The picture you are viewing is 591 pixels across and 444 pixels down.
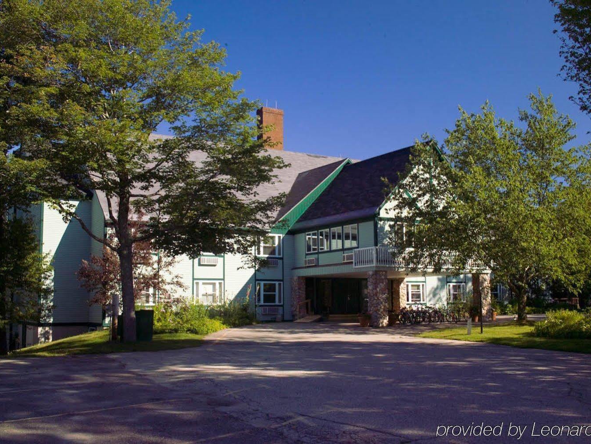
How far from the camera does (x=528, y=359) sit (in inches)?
600

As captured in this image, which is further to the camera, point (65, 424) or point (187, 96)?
point (187, 96)

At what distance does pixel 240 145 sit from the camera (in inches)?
779

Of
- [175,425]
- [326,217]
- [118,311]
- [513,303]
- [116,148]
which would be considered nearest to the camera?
[175,425]

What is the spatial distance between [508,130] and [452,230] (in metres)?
6.19

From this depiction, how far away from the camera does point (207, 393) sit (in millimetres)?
10388

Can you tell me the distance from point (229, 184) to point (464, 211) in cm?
1029

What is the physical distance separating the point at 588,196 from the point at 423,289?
43.7ft

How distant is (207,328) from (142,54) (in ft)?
41.4

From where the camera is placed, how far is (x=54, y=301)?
31948 millimetres

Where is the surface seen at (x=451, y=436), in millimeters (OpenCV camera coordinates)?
(1912, 2622, 7215)

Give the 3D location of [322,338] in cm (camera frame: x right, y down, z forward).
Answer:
(105, 453, 2283)

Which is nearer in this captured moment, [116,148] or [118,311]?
[116,148]

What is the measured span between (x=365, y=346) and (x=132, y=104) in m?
10.8

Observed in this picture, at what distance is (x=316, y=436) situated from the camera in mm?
7321

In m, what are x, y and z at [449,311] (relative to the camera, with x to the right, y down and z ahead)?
(8.73, 5.09, 33.49)

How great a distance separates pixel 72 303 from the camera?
3253 centimetres

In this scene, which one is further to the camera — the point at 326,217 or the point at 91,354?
the point at 326,217

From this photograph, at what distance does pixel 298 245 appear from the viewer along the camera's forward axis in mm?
36483

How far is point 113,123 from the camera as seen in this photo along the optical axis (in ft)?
56.8

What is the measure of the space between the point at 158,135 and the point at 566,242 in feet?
84.8

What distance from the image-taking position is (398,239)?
2902 cm

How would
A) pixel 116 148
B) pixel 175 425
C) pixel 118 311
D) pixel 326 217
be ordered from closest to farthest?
pixel 175 425 → pixel 116 148 → pixel 118 311 → pixel 326 217
